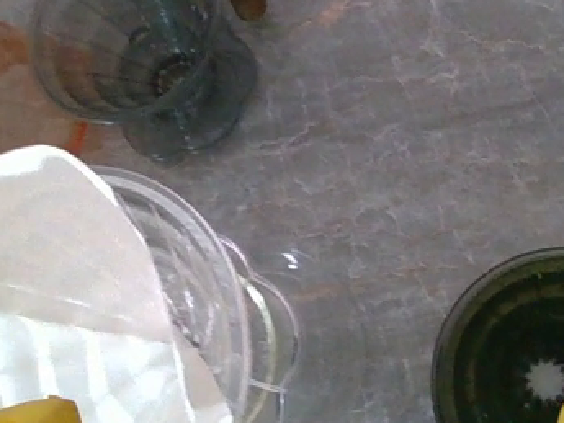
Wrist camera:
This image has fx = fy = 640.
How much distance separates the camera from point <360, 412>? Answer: Maybe 330mm.
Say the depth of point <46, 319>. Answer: Approximately 176mm.
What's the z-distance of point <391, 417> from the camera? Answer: Close to 325mm.
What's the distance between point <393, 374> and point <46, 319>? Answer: Just about 203mm.
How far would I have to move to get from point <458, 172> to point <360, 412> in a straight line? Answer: About 137mm, straight-line.
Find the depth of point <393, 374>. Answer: 329mm.
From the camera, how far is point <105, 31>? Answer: The camera is 363mm from point <105, 31>.
